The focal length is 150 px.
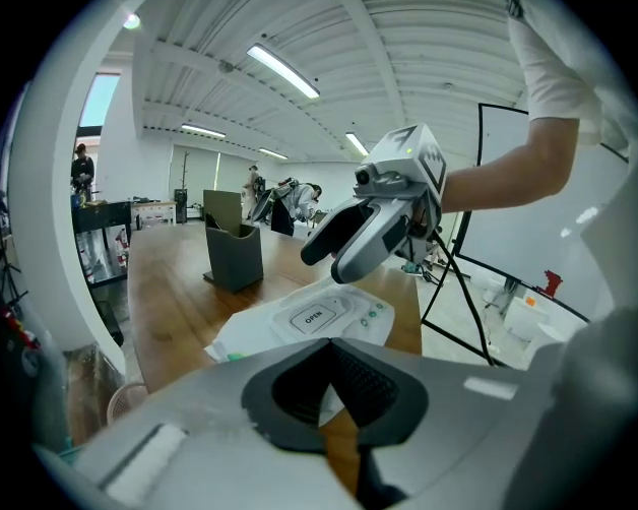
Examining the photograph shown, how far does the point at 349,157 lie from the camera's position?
13.274ft

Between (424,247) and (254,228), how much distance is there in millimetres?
278

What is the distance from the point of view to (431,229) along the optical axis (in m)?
0.133

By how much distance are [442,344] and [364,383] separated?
1.867 m

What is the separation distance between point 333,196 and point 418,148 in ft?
15.805

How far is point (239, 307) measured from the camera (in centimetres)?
20.2

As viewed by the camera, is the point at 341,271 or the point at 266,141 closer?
the point at 341,271

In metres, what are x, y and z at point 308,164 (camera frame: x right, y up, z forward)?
(-0.371, 3.088, 4.770)

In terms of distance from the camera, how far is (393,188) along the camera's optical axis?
0.453ft

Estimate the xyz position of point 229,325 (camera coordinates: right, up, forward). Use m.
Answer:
(-0.085, -0.066, 0.125)

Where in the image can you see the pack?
(314, 319)

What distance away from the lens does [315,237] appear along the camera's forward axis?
18.0cm

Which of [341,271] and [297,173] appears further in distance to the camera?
[297,173]

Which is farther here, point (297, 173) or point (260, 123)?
point (297, 173)

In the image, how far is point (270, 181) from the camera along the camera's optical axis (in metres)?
5.176

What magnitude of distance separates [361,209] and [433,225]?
0.268 ft

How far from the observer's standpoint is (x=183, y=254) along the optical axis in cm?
32.7

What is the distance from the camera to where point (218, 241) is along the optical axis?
212mm
